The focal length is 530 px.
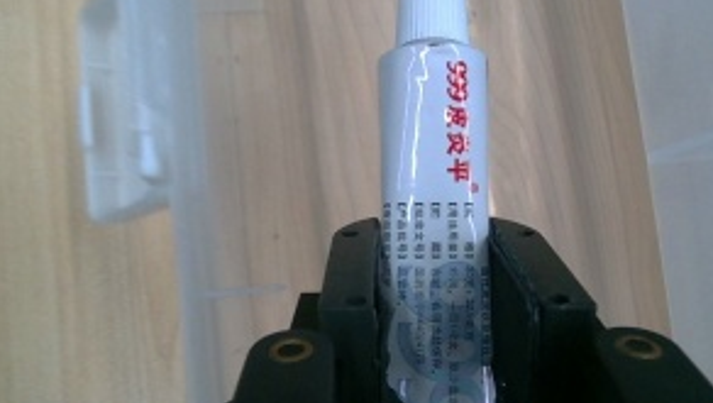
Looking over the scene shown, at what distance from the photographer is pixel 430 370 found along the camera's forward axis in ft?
0.291

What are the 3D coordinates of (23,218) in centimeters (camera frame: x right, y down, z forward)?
(-13.1, 0.7, 21.6)

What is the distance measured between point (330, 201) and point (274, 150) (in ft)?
0.107

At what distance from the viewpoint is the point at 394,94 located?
0.102 m

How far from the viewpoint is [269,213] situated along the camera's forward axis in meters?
0.227

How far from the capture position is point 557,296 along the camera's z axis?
0.240 ft

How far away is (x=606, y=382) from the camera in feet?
0.204

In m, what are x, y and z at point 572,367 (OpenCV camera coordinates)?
(0.030, 0.023, 0.071)

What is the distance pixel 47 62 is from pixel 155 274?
0.097 meters

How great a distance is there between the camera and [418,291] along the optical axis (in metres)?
0.091

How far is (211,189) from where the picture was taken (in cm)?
22.6

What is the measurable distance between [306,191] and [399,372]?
5.83 inches

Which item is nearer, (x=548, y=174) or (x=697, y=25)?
(x=548, y=174)

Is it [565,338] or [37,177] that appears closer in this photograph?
[565,338]

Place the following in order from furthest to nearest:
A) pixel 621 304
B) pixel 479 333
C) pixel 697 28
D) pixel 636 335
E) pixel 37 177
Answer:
1. pixel 697 28
2. pixel 621 304
3. pixel 37 177
4. pixel 479 333
5. pixel 636 335

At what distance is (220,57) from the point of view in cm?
23.5

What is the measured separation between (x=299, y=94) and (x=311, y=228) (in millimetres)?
59

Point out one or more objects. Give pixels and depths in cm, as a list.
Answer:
- tube (435, 177): 9.5 cm
